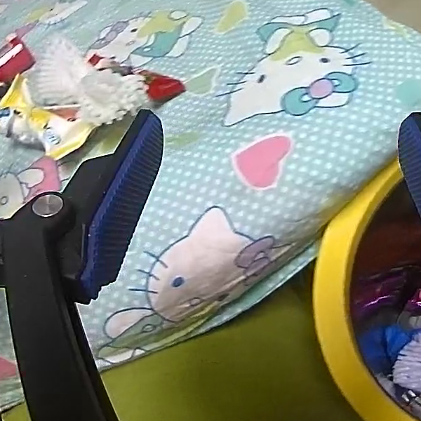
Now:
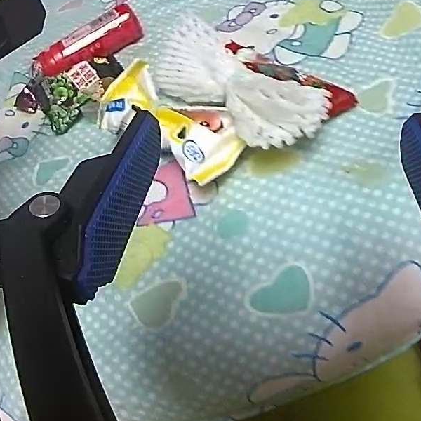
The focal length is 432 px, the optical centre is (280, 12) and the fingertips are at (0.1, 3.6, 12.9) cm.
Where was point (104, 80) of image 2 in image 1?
[2, 99]
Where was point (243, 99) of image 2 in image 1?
[88, 93]
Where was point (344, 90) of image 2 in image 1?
[174, 79]
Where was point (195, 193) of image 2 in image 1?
[62, 171]
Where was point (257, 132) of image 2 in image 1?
[93, 114]
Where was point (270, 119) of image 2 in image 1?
[102, 103]
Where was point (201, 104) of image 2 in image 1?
[67, 104]
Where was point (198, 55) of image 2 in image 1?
[63, 66]
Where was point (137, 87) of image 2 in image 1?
[21, 98]
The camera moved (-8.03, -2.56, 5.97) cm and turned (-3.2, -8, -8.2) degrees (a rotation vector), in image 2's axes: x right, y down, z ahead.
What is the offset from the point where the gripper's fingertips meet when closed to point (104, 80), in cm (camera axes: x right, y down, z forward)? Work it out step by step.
In image 1: (2, 99)
Lens distortion: too large to triangulate
Depth ≈ 31.1 cm
Right of the camera ≈ -13.6 cm
Down from the camera ≈ 5.2 cm
From the fingertips = (right, down, depth) − fingertips = (-13.6, 5.2, 31.1) − (0.1, 3.6, 12.9) = (-13.7, 1.6, 18.2) cm
Would the fingertips close on that exact spot? no
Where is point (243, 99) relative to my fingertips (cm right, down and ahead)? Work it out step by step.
In image 1: (88, 93)
Lens distortion: too large to triangulate
Depth ≈ 23.6 cm
Right of the camera = (x − centre x) × depth / focal length = (243 − 280) × 23.6 / 432 = -2.0 cm
Down from the camera = (y − centre y) × depth / focal length = (99 − 12) × 23.6 / 432 = 4.8 cm
From the fingertips = (right, down, depth) − fingertips = (-2.0, 4.8, 23.6) − (0.1, 3.6, 12.9) = (-2.1, 1.2, 10.7) cm
Would the fingertips close on that exact spot? no
